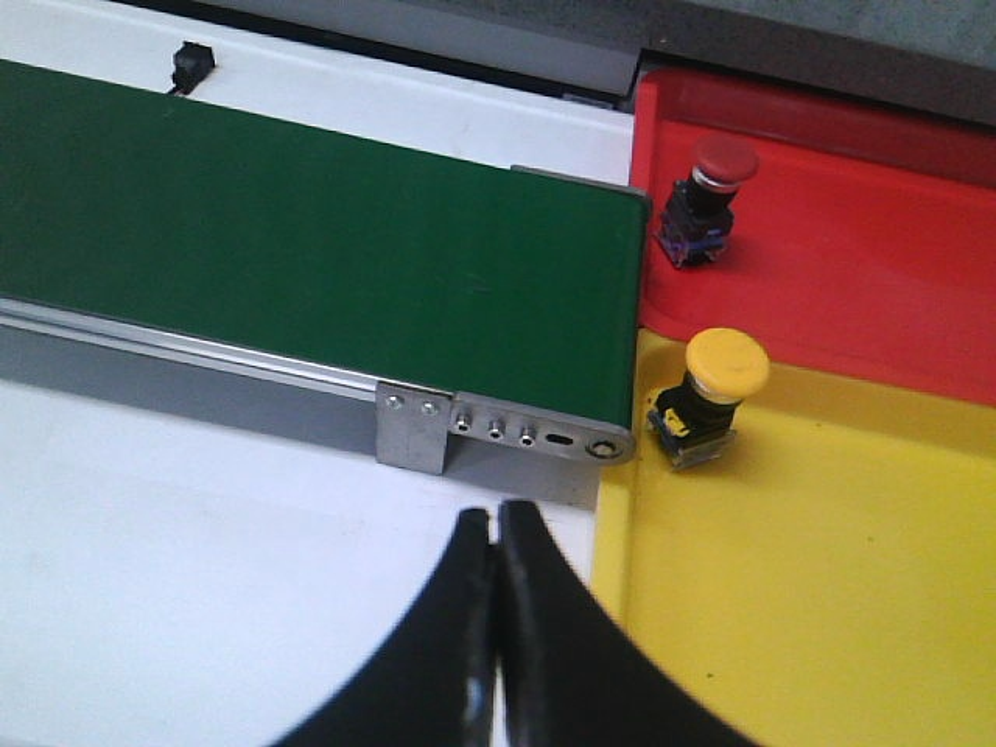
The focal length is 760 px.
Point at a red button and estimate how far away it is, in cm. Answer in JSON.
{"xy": [727, 159], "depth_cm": 42.9}
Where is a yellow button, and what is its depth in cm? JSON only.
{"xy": [727, 361], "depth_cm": 34.3}
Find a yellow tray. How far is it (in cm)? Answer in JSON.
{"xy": [803, 576], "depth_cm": 36.7}
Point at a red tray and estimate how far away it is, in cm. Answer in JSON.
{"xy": [856, 268], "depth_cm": 49.8}
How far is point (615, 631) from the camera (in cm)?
7.9
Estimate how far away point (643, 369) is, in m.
0.412
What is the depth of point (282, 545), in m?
0.349
